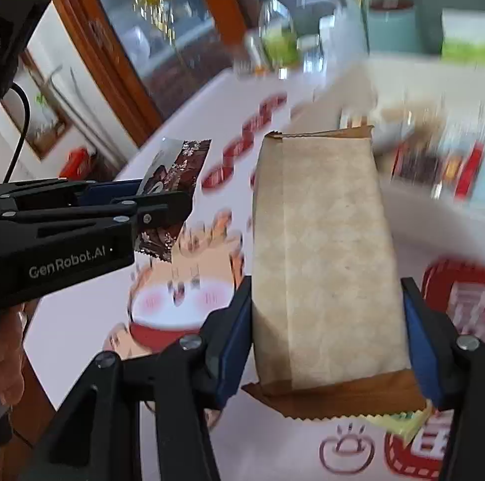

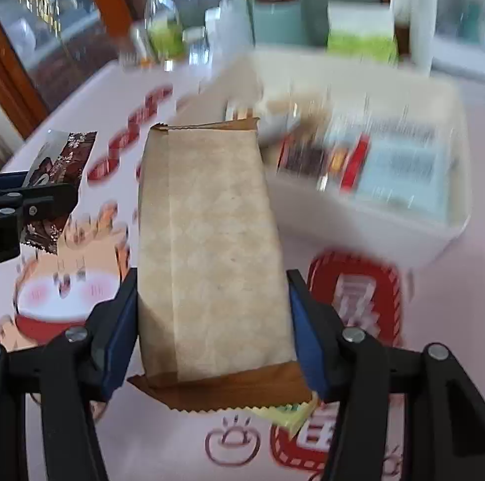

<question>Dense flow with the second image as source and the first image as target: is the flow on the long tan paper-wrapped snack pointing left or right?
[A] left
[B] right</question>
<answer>B</answer>
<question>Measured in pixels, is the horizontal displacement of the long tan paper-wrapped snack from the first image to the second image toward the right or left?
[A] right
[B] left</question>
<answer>B</answer>
